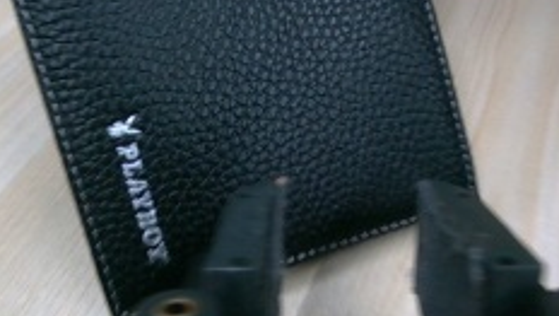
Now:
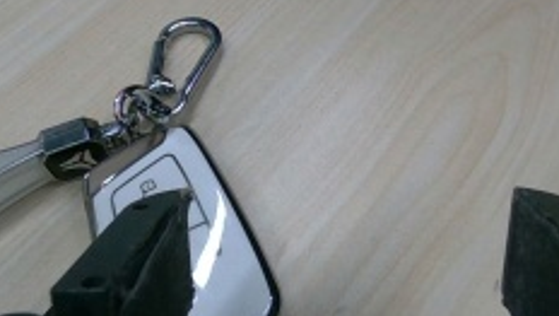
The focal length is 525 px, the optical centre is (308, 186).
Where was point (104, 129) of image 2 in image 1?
out of view
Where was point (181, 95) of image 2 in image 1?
out of view
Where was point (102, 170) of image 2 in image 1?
out of view
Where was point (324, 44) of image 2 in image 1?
out of view
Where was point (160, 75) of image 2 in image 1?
out of view
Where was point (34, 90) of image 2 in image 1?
out of view
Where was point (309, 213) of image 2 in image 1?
out of view
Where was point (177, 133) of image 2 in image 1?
out of view
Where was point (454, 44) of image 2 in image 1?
out of view
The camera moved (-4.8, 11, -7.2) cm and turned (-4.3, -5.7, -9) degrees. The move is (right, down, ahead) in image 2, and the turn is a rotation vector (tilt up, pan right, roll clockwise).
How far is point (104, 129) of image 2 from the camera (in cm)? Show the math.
In image 1: out of view, so can't triangulate
Depth ≈ 15.3 cm
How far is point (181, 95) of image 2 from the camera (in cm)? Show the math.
In image 1: out of view, so can't triangulate
Depth ≈ 16.8 cm
